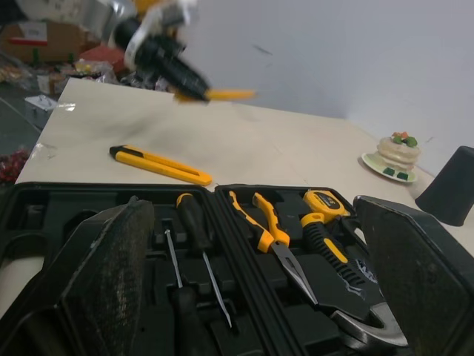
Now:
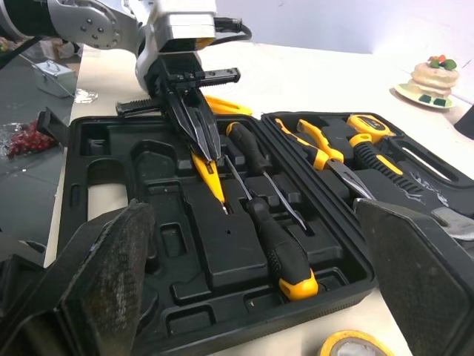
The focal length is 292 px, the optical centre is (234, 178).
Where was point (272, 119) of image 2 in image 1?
[225, 192]
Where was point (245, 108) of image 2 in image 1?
[205, 175]
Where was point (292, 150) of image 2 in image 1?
[236, 229]
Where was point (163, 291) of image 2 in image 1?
out of view
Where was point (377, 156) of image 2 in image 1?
[324, 239]
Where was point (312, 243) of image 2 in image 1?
[233, 345]
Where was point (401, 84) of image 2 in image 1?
[368, 155]
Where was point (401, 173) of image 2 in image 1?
[346, 261]
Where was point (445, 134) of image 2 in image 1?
hidden
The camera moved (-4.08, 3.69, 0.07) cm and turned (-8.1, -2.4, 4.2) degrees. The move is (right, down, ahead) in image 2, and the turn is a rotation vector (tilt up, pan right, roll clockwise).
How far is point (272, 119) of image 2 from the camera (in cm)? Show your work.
Same point in image 1: (225, 192)
Lens distortion: small
Without the rotation = (225, 192) rotated by (8.1, 2.4, -4.2) degrees = (237, 151)
Parallax in x = 237 - 272 = -35 px
Pixels from centre = 237 - 234 = 3 px
Depth = (focal length * move right - pixels from centre * move ahead) / parallax = (292 * (-4.08) - 3 * 0.07) / (-35) = (-1191.36 - 0.21) / (-35) = -1191.57 / (-35) = 34.0 cm
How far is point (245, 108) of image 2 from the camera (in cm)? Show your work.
Same point in image 1: (205, 175)
Lens distortion: small
Without the rotation = (205, 175) rotated by (8.1, 2.4, -4.2) degrees = (215, 135)
Parallax in x = 215 - 245 = -30 px
Pixels from centre = 215 - 234 = -19 px
Depth = (focal length * move right - pixels from centre * move ahead) / parallax = (292 * (-4.08) - (-19) * 0.07) / (-30) = (-1191.36 - (-1.33)) / (-30) = -1190.03 / (-30) = 39.7 cm
